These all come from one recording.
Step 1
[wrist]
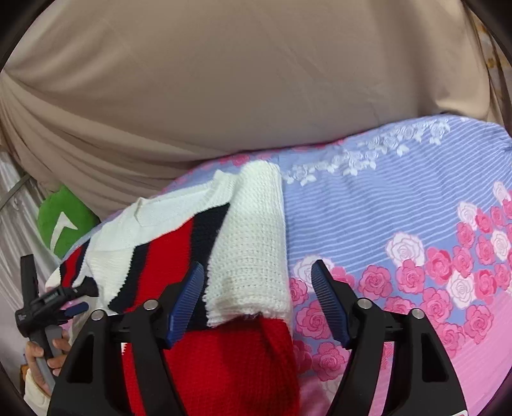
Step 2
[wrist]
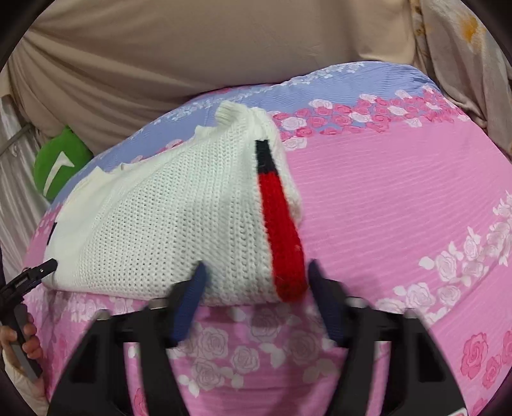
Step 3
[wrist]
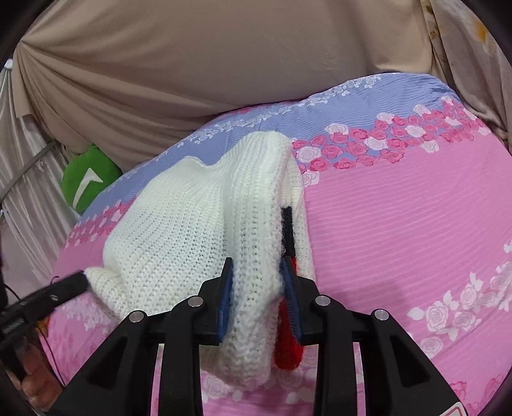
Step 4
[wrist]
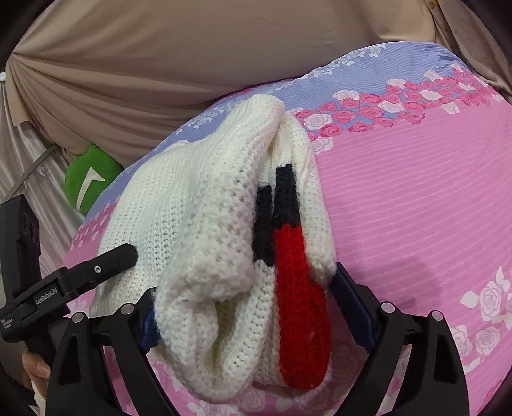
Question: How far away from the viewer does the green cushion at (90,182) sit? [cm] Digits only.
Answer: 64.1

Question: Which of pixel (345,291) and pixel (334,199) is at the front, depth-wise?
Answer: pixel (345,291)

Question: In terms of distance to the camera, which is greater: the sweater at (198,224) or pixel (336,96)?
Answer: pixel (336,96)

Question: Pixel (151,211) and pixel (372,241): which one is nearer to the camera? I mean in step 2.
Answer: pixel (372,241)

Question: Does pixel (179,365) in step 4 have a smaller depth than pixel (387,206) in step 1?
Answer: yes

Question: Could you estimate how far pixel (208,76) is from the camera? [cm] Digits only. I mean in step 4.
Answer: 41.2

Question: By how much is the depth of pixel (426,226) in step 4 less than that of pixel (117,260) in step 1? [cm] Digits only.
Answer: 18.7

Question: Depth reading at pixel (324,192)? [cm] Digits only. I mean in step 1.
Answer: 23.6

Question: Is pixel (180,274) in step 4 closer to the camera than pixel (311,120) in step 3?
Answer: yes

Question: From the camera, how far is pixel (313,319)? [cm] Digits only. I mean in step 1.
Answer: 14.8

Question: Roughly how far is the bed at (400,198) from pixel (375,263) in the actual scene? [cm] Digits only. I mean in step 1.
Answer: 8.7

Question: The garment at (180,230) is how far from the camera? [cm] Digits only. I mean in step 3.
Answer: 16.0

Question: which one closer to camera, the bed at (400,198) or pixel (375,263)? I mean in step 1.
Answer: pixel (375,263)

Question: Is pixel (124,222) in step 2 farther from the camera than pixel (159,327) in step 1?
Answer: yes

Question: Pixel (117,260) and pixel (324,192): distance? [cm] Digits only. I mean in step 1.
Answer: 35.3

